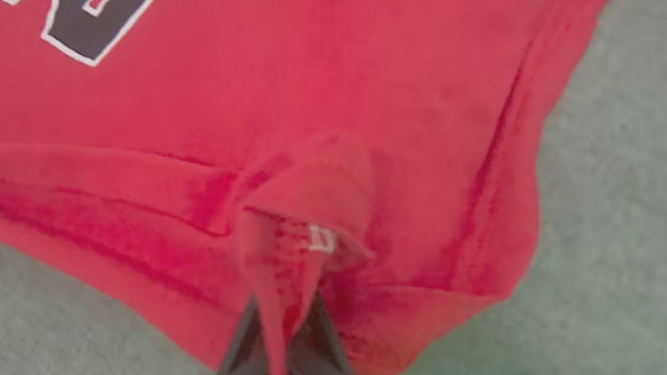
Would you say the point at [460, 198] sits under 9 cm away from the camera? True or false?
False
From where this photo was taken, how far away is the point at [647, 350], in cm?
13.9
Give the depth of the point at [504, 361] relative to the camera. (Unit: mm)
136
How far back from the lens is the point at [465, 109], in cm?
14.3
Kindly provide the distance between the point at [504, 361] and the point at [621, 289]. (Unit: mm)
41
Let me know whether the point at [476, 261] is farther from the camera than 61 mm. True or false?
True
